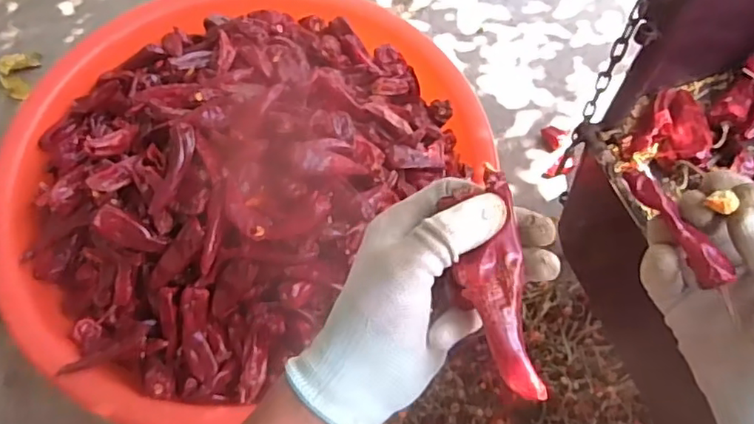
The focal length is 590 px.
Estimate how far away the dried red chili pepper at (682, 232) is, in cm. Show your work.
Endpoints: (627, 170), (726, 285)
Real span ≈ 7.5 cm
Span in pixels = √((726 − 627)² + (285 − 170)²) = 152 px
Distance = focal length × real span / span in pixels = 590 × 7.5 / 152 = 29.1 cm
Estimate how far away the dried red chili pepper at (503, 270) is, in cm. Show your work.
Endpoints: (488, 167), (530, 401)
Real span ≈ 11.5 cm
Span in pixels = √((530 − 488)² + (401 − 167)²) = 238 px
Distance = focal length × real span / span in pixels = 590 × 11.5 / 238 = 28.5 cm
